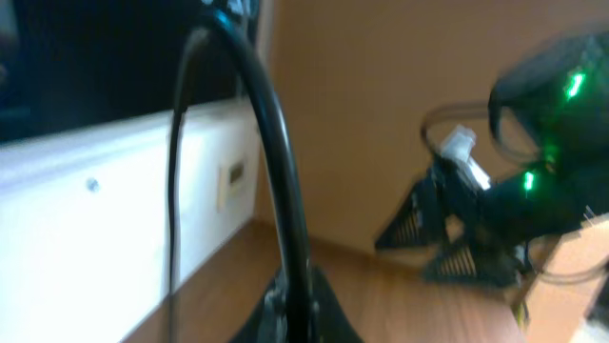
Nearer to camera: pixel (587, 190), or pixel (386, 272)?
Pixel (587, 190).
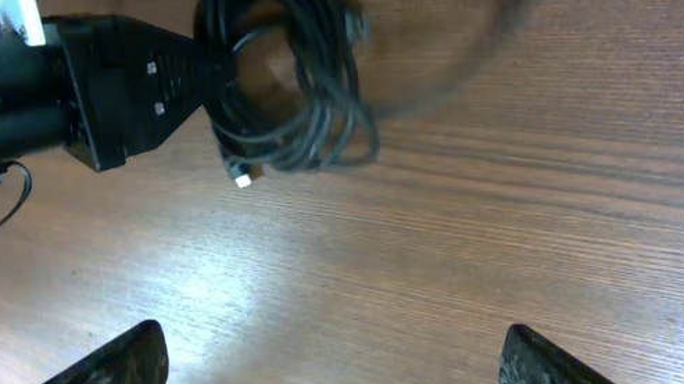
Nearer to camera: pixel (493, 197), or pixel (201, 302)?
Pixel (493, 197).
